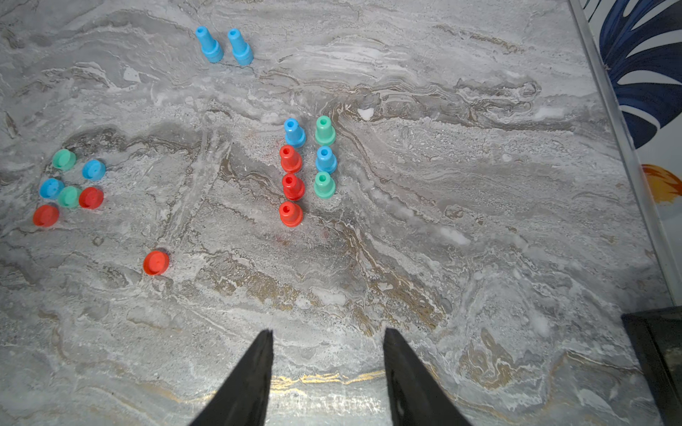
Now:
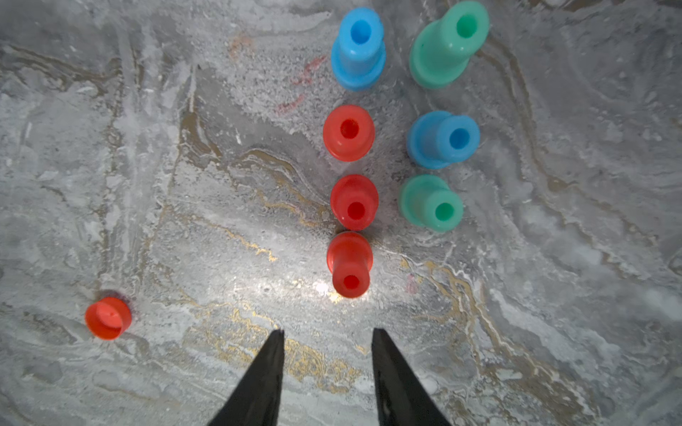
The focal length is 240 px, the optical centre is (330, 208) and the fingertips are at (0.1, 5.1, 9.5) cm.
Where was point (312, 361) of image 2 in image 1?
[270, 287]
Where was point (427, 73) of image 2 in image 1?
[320, 139]
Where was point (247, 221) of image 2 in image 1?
[244, 205]
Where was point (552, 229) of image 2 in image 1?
[387, 200]
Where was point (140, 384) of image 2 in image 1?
[158, 315]
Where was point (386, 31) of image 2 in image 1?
[307, 128]
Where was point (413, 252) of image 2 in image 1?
[324, 215]
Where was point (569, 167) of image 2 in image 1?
[387, 173]
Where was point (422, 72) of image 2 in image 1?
[318, 139]
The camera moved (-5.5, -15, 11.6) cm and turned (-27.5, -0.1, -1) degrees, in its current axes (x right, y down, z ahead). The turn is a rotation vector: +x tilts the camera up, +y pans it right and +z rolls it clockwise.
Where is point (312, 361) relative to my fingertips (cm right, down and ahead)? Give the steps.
In image 1: (270, 287)
Lens distortion: small
Without the rotation = (270, 287) rotated by (27.5, 0.1, 1) degrees = (272, 168)
Parallax in y = 168 - 361 = -193 px
Pixels from centre = 168 - 208 = -40 px
Depth = (focal length * move down - pixels from centre * move ahead) / parallax = (240 * (-15) - (-40) * 11.6) / (-193) = (-3600 - (-464)) / (-193) = -3136 / (-193) = 16.2 cm
Right of the camera ≈ -1.3 cm
Down from the camera ≈ 9.7 cm
Offset = (right, down, depth) - fingertips = (-1.3, 9.7, 16.2) - (0.1, 5.1, 9.5) = (-1.4, 4.6, 6.7) cm
Between the fingers? no
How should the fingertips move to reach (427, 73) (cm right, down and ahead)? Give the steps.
In image 1: (320, 139)
Lens distortion: small
Without the rotation = (320, 139) rotated by (27.5, 0.1, 1) degrees = (320, -20)
Parallax in x = 320 - 427 = -107 px
Pixels from centre = 320 - 330 = -10 px
Depth = (focal length * move right - pixels from centre * move ahead) / parallax = (240 * (-5.5) - (-10) * 11.6) / (-107) = (-1320 - (-116)) / (-107) = -1204 / (-107) = 11.3 cm
Right of the camera ≈ 4.6 cm
Down from the camera ≈ -6.0 cm
Offset = (right, down, depth) - fingertips = (4.6, -6.0, 11.3) - (0.1, 5.1, 9.5) = (4.5, -11.1, 1.8) cm
Between the fingers? no
